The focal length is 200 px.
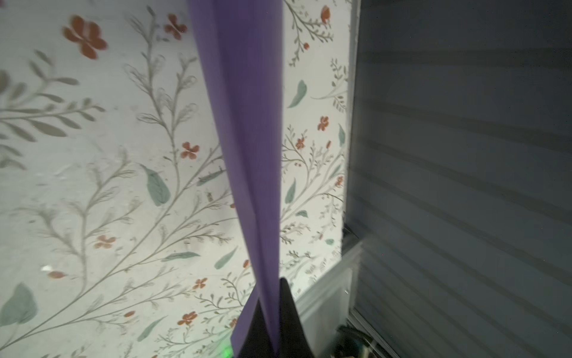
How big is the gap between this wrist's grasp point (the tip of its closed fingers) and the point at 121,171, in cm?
12.6

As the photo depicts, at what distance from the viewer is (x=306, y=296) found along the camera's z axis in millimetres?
368

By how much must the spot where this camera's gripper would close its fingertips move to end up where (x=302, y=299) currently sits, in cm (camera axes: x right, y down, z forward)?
(4.5, 16.0, 27.0)

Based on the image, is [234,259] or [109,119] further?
[234,259]

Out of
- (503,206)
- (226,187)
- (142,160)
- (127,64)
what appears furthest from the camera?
(503,206)

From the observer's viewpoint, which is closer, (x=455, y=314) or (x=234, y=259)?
(x=234, y=259)

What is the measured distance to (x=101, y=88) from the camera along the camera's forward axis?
0.380 ft

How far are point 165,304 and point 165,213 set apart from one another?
99 millimetres

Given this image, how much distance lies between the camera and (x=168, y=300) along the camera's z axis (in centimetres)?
19.9

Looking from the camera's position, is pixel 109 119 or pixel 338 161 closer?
pixel 109 119

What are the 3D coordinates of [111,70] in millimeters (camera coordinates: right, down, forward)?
(-96, -56, 115)

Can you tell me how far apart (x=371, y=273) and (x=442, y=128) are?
316 mm

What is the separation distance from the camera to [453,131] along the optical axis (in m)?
0.22

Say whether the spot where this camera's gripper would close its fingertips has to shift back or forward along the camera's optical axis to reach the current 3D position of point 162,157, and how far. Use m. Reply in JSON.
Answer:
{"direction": "forward", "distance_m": 0.053}

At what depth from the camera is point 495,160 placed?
0.20 m

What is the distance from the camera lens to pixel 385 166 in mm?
302

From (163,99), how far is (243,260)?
7.07 inches

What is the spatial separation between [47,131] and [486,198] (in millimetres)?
374

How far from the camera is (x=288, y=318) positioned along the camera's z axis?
0.226 feet

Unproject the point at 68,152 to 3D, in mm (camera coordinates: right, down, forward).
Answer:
(-124, -13, 118)

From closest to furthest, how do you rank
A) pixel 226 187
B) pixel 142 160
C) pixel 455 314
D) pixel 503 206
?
1. pixel 142 160
2. pixel 226 187
3. pixel 503 206
4. pixel 455 314

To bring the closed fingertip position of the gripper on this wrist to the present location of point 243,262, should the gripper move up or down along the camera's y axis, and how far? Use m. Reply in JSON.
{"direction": "down", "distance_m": 0.046}

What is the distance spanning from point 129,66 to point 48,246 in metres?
0.12

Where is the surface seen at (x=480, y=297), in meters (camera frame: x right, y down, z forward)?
(0.269, 0.150, 0.265)

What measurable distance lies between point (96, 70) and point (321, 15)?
17.1 cm

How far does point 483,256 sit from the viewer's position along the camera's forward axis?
244 mm

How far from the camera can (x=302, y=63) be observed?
0.18 meters
